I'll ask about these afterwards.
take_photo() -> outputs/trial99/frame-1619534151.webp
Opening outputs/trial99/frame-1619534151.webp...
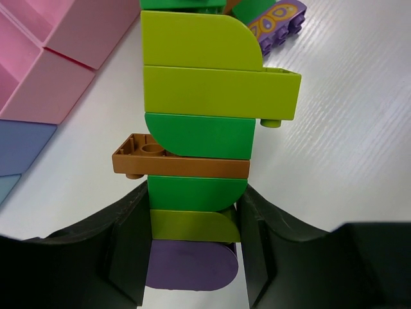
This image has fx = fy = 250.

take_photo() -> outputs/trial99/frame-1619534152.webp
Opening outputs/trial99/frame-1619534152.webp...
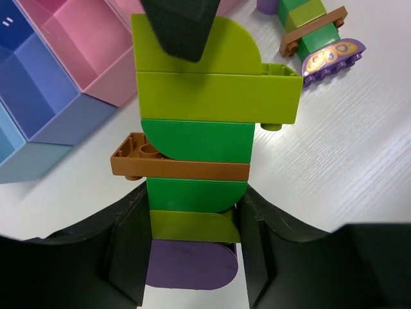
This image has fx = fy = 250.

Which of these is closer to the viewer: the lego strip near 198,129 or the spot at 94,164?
The lego strip near 198,129.
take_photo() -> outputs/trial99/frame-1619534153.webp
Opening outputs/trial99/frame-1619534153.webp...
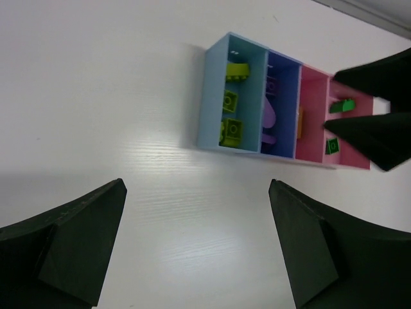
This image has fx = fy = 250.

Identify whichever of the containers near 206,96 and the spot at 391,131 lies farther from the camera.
The containers near 206,96.
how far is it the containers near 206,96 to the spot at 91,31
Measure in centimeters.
18.4 cm.
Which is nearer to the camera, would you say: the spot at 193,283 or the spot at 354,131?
The spot at 354,131.
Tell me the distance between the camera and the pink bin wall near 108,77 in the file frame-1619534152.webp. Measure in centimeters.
24.3 cm.
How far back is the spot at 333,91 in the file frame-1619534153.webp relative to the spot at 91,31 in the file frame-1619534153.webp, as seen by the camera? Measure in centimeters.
19.5 cm.
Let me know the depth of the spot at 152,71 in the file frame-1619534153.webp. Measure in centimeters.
37.7 cm.
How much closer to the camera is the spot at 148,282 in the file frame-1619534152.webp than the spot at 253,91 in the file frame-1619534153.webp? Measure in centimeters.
26.0 cm.
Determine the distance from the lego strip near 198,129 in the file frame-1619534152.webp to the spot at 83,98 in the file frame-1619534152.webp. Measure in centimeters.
18.6 cm.
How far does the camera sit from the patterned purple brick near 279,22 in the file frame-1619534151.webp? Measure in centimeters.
20.2 cm.
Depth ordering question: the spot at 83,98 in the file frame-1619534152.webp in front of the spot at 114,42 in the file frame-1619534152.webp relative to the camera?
Yes.
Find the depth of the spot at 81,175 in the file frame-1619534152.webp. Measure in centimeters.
31.3 cm.
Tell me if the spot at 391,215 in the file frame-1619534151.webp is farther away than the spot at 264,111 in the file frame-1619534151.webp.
Yes.
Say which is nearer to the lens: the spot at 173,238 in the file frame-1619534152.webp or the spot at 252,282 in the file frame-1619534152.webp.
The spot at 252,282 in the file frame-1619534152.webp.
